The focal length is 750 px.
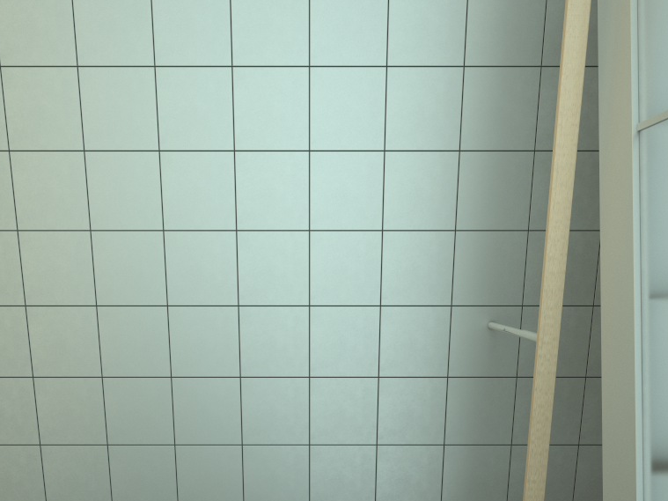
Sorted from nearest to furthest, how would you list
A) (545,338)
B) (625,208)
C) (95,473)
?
(625,208) → (545,338) → (95,473)

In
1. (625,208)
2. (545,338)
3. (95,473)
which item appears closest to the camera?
(625,208)

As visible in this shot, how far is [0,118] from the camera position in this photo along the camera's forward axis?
3485 millimetres

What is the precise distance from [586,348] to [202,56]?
210 cm

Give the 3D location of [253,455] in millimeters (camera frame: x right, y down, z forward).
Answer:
(-385, 941, 3471)

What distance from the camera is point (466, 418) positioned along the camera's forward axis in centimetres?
351

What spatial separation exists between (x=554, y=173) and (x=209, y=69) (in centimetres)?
157

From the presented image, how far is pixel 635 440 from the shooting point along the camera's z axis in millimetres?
2101

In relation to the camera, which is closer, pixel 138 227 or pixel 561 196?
pixel 561 196

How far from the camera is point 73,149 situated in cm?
349

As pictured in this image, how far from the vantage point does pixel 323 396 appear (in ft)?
11.5

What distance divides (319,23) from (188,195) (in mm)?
873

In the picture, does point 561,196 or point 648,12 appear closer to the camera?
point 648,12

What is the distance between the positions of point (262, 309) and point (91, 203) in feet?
2.85

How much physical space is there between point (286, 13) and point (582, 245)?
1.59 metres

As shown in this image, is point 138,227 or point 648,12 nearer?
point 648,12

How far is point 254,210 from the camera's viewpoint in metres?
3.51

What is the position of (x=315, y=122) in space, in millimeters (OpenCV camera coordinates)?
(-81, -510, 3524)

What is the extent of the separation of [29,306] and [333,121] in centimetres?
157

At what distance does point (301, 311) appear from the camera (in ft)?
11.5

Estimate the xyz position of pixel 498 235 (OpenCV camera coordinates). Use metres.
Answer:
(0.73, -0.05, 3.54)

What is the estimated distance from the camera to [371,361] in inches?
138

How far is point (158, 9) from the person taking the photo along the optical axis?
352 centimetres
